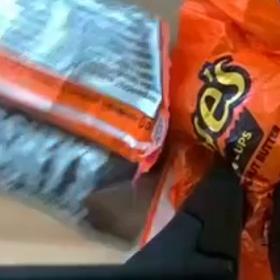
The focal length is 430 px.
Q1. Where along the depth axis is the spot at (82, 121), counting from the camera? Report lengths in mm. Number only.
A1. 115

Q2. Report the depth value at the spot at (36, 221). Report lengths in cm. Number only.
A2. 15.2

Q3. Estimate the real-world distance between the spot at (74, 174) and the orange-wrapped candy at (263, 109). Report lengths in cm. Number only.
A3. 6.0

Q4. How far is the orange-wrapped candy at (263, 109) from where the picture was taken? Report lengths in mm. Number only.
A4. 85

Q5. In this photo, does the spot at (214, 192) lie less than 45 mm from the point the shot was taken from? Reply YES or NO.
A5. NO

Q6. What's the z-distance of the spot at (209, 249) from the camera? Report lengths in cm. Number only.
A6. 6.3

